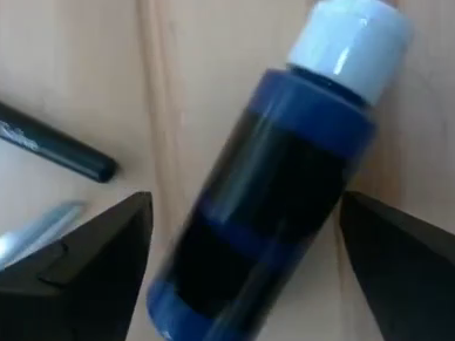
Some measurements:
Query: How far do I shift left or right to line up with the blue bottle seen at column 300, row 136?
Result: Centering the tool tip on the blue bottle seen at column 300, row 136 calls for a sideways translation of 0.009 metres right.
Query: what is distance of the blue bottle seen at column 300, row 136 to the camera
Result: The picture puts the blue bottle seen at column 300, row 136 at a depth of 0.086 metres.
